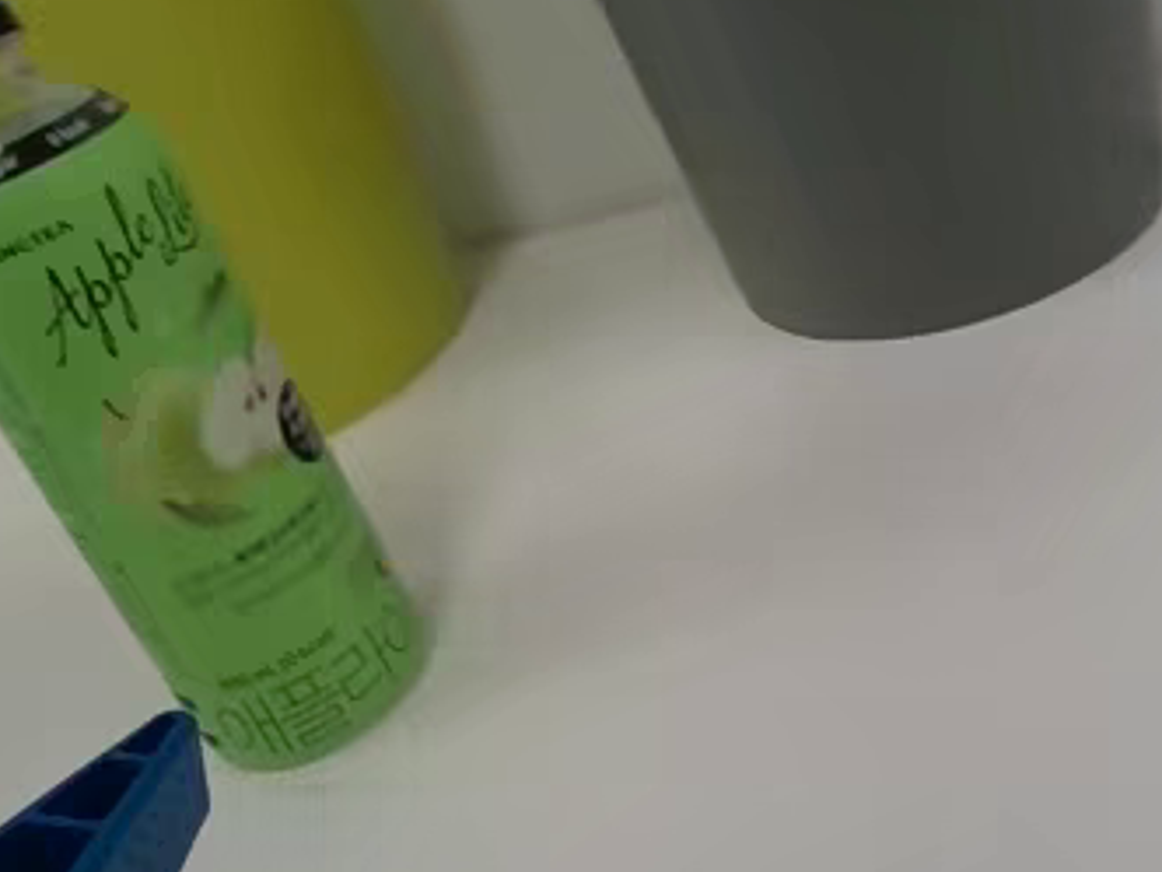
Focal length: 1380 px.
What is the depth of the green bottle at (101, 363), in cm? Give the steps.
True size ≈ 5.9 cm
Edges: (2, 426), (233, 281)
Apparent size = √((233 - 2)² + (426 - 281)²) = 273 px
Depth = focal length × true size / apparent size = 1380 × 5.9 / 273 = 29.8 cm
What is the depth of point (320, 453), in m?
0.343
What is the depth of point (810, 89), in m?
0.403
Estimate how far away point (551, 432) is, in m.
0.467
